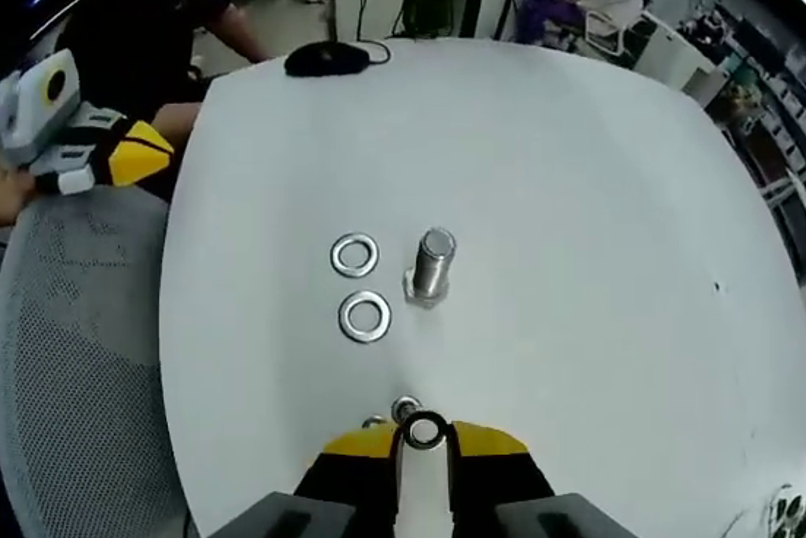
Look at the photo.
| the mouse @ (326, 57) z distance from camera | 0.296 m. |
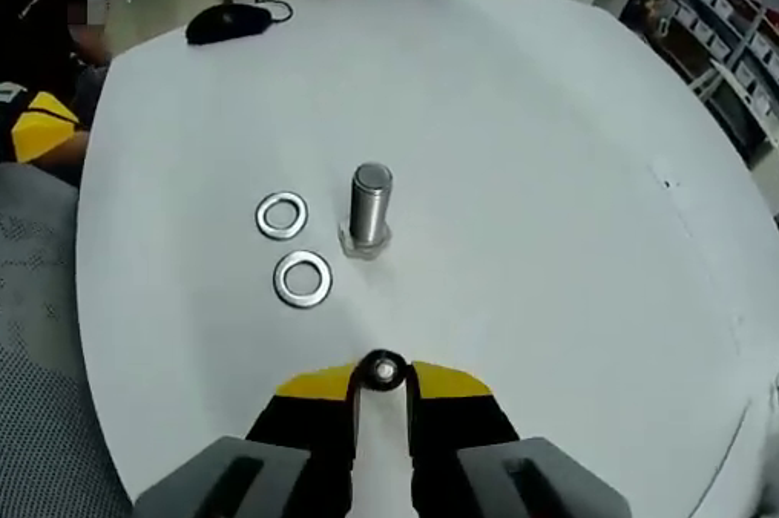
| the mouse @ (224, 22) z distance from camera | 0.306 m. |
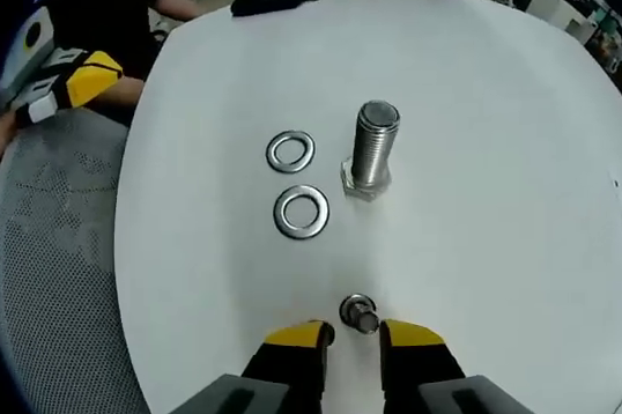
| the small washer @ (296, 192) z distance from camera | 0.160 m. |
